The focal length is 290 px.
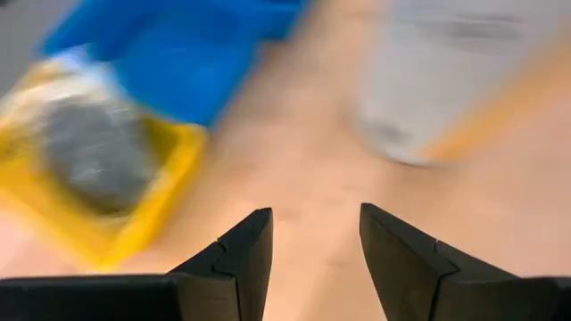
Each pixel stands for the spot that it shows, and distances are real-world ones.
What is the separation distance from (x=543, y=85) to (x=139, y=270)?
38.1 centimetres

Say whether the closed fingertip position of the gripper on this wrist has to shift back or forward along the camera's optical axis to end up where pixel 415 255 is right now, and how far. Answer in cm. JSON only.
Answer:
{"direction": "back", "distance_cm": 4.2}

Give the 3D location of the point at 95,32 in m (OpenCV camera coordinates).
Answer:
(-0.172, -0.118, 0.256)

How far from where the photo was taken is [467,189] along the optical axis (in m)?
0.232

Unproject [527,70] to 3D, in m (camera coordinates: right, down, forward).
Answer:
(0.217, -0.084, 0.259)

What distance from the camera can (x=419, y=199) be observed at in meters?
0.233

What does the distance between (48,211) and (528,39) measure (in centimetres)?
42.9

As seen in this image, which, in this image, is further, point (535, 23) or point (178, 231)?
point (535, 23)

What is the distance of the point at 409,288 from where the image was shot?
70 mm

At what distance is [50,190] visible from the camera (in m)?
0.223

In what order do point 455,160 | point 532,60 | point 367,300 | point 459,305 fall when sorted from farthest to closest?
point 532,60 > point 455,160 > point 367,300 > point 459,305

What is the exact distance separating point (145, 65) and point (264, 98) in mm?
124

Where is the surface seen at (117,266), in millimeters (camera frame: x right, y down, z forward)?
(-140, 84, 235)

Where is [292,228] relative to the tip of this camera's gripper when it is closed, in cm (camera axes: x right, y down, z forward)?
(-0.7, 3.4, 12.4)

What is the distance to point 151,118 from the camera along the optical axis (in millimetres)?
208

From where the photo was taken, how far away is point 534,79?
255mm

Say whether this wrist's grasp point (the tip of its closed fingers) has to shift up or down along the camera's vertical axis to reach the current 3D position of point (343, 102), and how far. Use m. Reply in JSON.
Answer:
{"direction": "up", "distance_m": 0.075}

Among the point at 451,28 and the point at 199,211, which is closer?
the point at 199,211

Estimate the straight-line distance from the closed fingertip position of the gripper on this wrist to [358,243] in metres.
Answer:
0.132

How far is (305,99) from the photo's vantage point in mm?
266

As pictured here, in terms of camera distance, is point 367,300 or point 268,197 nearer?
point 367,300

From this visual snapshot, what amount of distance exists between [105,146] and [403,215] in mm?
229

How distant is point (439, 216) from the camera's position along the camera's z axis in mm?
228

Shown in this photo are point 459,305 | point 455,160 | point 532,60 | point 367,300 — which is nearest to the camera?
point 459,305

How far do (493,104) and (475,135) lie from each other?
0.035m

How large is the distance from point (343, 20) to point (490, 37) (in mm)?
140

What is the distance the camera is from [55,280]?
3.6cm
